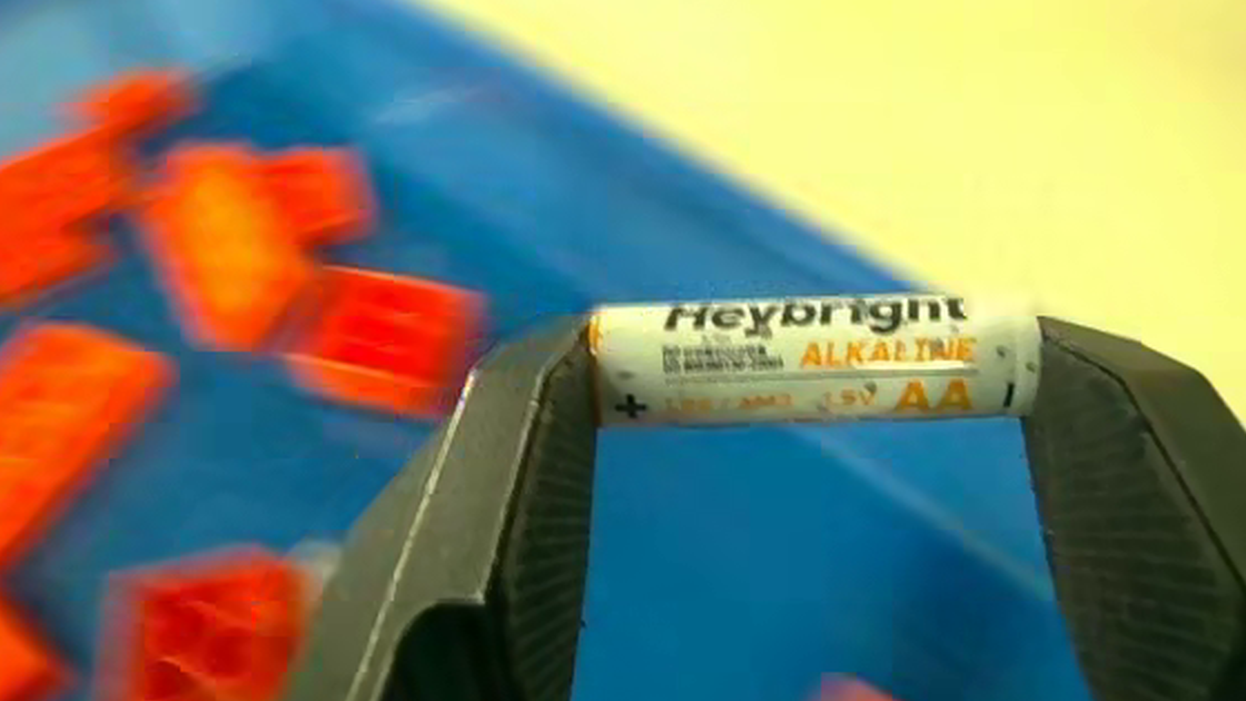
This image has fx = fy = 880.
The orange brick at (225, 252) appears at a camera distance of 0.224 m.
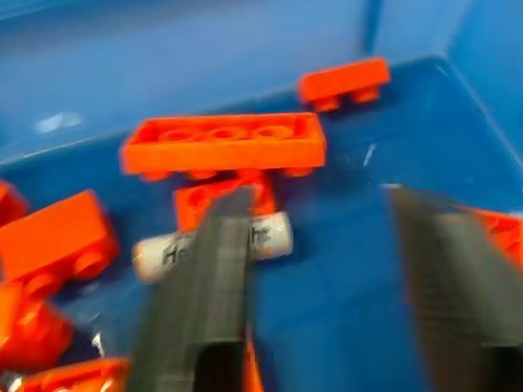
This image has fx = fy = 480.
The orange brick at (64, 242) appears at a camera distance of 0.147 m.
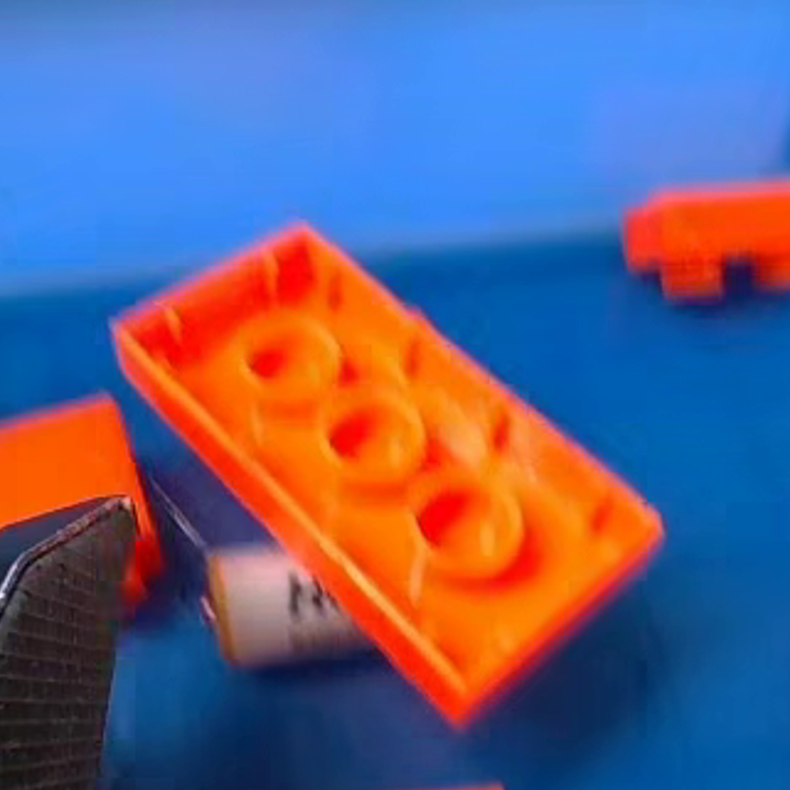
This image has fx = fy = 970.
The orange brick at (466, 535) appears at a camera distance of 0.115 m.
